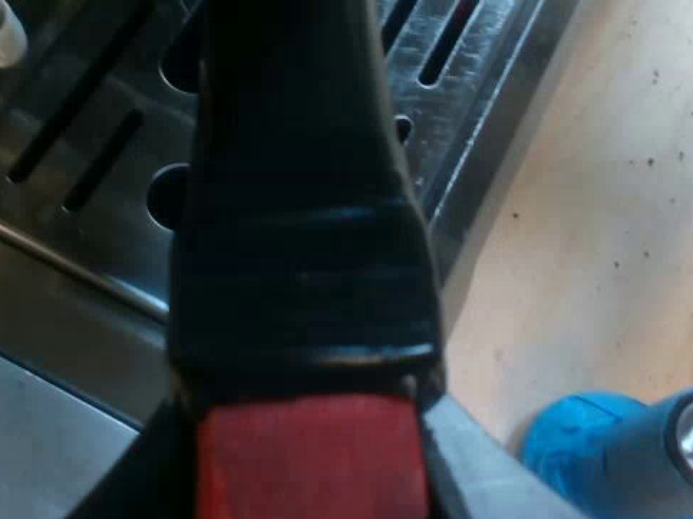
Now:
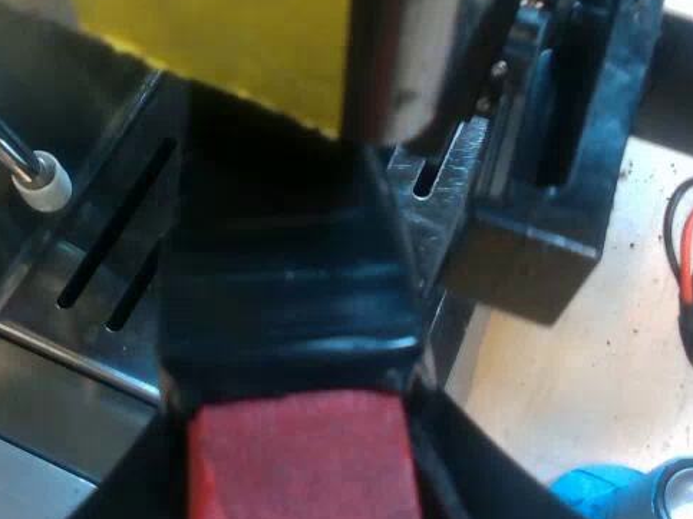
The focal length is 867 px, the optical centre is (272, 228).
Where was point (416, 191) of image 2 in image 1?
[423, 78]
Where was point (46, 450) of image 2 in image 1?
out of view
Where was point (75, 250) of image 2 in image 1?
[31, 117]
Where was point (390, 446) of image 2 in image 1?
moved
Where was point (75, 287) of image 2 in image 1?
[29, 160]
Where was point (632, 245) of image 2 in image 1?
[651, 161]
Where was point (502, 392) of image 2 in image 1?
[498, 309]
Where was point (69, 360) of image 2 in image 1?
[19, 241]
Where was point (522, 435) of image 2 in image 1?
[516, 356]
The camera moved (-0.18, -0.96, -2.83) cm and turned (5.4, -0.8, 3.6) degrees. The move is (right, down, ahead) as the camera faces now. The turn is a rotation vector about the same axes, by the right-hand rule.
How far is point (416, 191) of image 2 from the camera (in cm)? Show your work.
Match in image 1: (423, 78)
Lens distortion: small
Without the rotation = (423, 78) rotated by (-5.4, 0.8, -3.6) degrees = (426, 151)
Parallax in y = 151 − 191 = -40 px
Pixels from centre = 151 − 228 = -77 px
Depth = (focal length × move down − pixels from centre × move ahead) / parallax = (867 × (-0.96) − (-77) × (-2.83)) / (-40) = (-832.32 − 217.91) / (-40) = -1050.23 / (-40) = 26.3 cm
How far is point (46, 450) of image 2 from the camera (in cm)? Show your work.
Match in image 1: out of view, so can't triangulate
Estimated depth ≈ 23.1 cm
